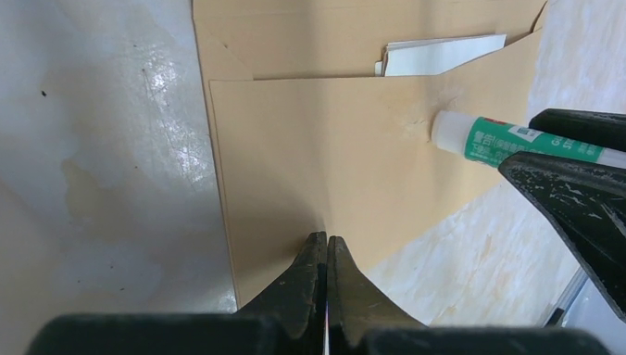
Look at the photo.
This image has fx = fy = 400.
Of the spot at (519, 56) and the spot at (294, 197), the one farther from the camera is the spot at (519, 56).
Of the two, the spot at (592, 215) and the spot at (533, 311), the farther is the spot at (533, 311).
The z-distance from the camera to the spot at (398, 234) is 19 centimetres.
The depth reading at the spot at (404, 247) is 20 centimetres.
